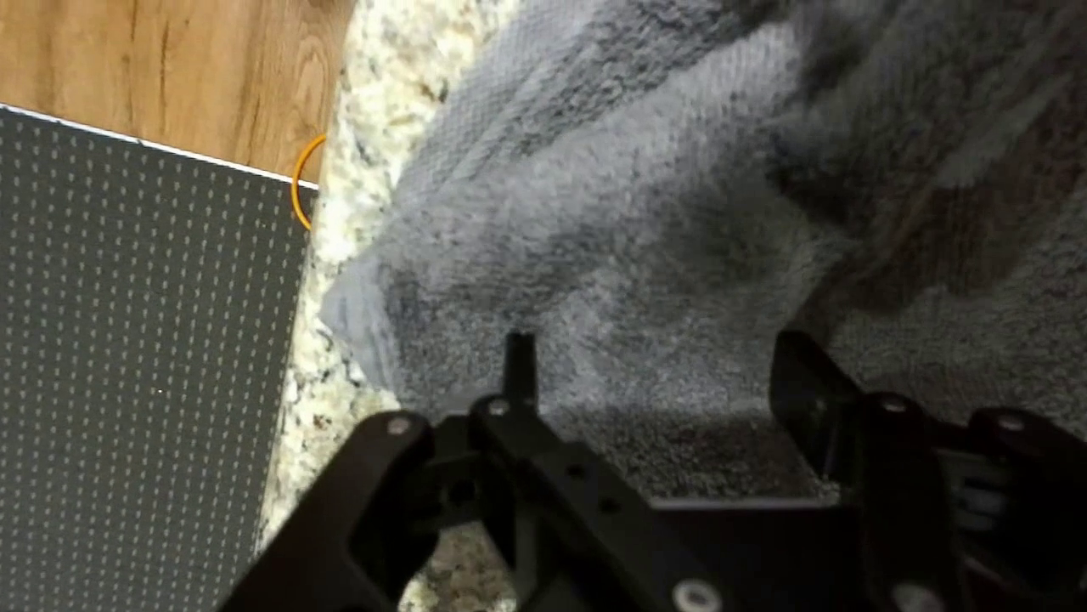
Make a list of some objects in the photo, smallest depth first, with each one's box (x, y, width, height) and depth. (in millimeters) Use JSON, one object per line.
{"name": "gray towel", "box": [322, 0, 765, 496], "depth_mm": 143}
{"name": "dark gray floor mat", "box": [0, 108, 305, 504], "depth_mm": 1012}

